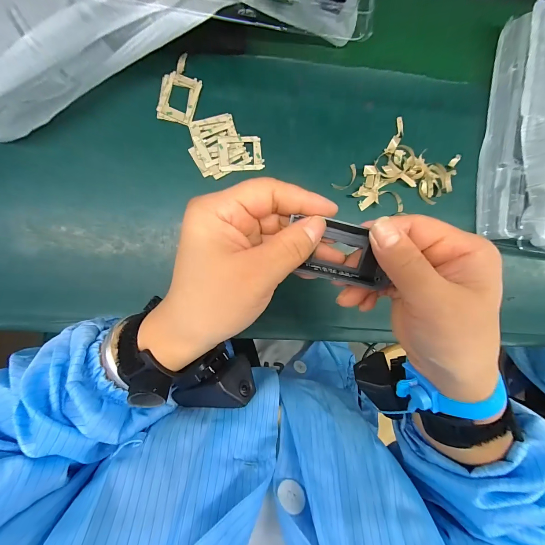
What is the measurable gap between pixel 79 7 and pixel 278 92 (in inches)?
8.34

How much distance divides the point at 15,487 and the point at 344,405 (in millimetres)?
241

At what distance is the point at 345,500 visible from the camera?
0.175m

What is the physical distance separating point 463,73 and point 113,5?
0.428 metres

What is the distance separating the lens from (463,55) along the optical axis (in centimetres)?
36.2

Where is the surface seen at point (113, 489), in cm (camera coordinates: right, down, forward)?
(-9.4, 12.9, 15.8)

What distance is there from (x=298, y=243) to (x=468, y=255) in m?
0.099

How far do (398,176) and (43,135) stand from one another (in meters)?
0.435

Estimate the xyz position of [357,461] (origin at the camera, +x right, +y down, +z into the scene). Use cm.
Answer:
(6.3, 14.0, 19.8)

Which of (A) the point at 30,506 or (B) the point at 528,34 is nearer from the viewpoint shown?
(A) the point at 30,506

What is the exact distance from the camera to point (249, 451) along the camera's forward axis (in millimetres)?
189

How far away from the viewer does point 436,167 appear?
1.169 feet

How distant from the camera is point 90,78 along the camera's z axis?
0.956 feet

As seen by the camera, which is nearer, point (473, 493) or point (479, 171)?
point (473, 493)

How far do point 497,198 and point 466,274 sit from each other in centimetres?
29.2

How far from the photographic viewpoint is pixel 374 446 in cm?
21.1

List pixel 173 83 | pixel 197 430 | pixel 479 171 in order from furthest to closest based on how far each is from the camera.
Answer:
pixel 479 171 > pixel 173 83 > pixel 197 430

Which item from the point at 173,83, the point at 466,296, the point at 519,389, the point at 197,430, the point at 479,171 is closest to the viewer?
the point at 466,296

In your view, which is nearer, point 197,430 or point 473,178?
point 197,430

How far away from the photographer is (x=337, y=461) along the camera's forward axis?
0.640 ft

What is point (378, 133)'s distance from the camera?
35.3 centimetres

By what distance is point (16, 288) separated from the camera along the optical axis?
1.054 feet

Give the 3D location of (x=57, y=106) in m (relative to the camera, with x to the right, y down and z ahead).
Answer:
(-0.241, -0.186, 0.298)
